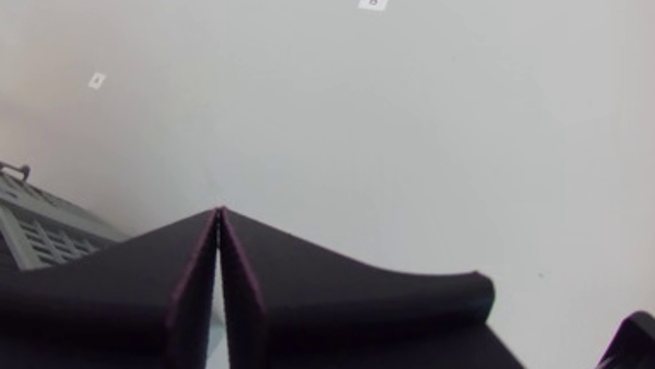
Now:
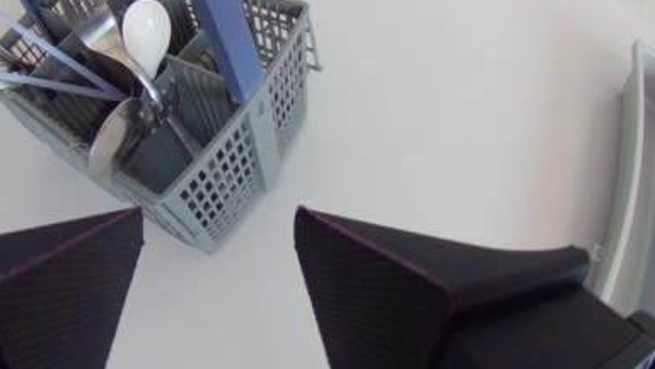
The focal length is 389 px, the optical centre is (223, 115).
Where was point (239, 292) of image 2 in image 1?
out of view
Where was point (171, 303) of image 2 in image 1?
out of view
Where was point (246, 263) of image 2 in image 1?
out of view
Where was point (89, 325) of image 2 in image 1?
on the gripper
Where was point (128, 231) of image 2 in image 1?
on the gripper
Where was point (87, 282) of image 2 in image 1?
on the gripper
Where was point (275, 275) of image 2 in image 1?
out of view
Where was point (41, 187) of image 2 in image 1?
out of view
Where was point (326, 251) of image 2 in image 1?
on the gripper
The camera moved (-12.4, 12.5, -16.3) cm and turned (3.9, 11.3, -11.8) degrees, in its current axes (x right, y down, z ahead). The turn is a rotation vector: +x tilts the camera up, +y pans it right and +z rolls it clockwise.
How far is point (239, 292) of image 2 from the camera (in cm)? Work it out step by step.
In image 1: out of view, so can't triangulate
Depth by eye ≈ 25.2 cm
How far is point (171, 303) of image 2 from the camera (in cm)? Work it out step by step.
In image 1: out of view, so can't triangulate
Depth by eye ≈ 25.5 cm
